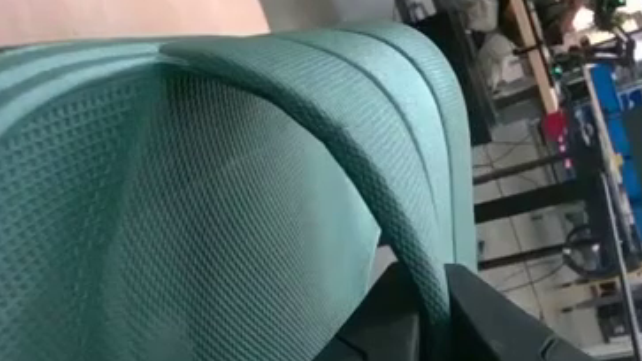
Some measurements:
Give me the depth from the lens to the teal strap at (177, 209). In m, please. 0.129 m
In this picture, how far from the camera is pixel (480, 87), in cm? 235.3 cm
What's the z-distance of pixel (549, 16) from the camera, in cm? 286.8 cm
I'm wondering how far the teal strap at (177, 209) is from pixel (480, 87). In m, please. 2.363 m
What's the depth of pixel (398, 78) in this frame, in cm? 11.3 cm
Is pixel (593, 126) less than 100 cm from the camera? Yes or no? no
